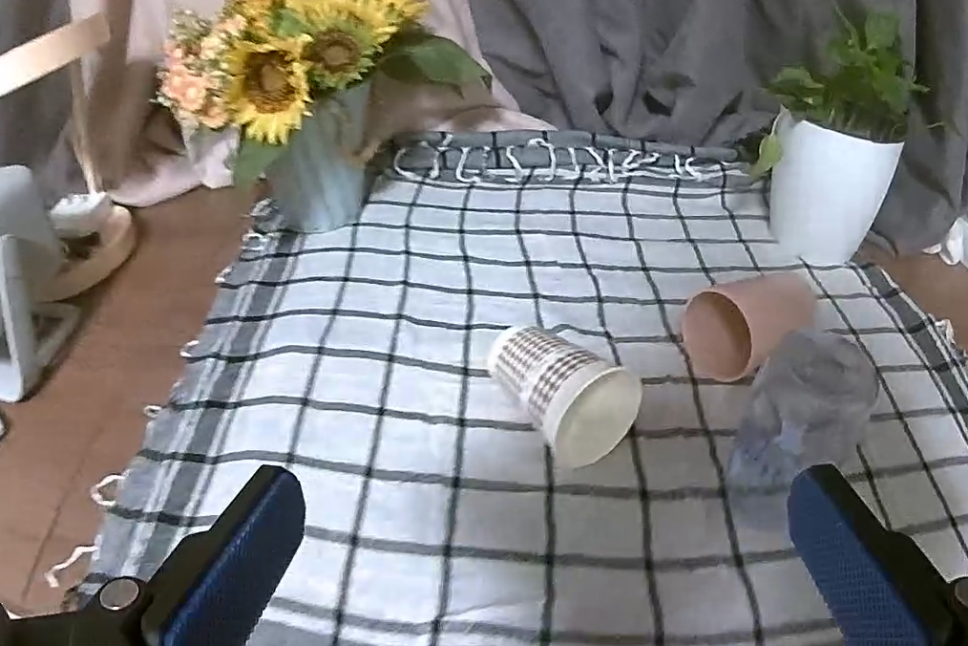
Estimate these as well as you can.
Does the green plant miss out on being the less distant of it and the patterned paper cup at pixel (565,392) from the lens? Yes.
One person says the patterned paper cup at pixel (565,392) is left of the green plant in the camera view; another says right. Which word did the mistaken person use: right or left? Right.
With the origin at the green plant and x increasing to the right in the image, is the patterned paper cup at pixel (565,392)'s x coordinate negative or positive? Negative.
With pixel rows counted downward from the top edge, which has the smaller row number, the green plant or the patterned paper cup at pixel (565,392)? The green plant.
